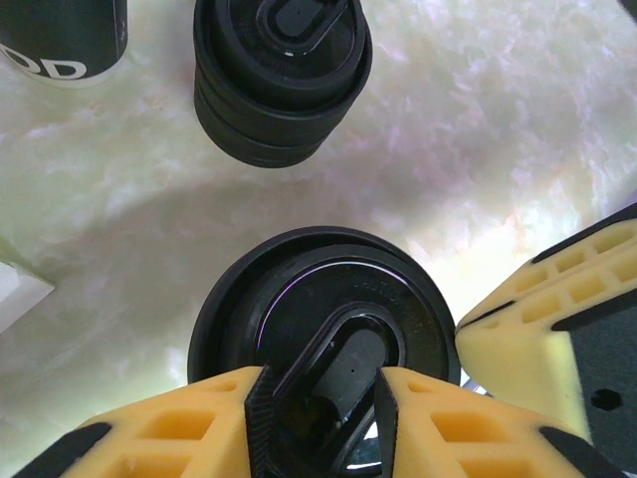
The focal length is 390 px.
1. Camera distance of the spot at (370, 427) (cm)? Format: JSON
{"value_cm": 10.6}
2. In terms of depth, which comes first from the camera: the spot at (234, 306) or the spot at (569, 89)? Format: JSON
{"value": "spot at (234, 306)"}
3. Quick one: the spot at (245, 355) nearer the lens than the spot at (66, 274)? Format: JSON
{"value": true}
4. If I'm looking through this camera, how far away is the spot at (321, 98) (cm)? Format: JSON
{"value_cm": 18.6}
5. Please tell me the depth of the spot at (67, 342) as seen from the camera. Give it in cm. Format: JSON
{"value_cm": 19.5}
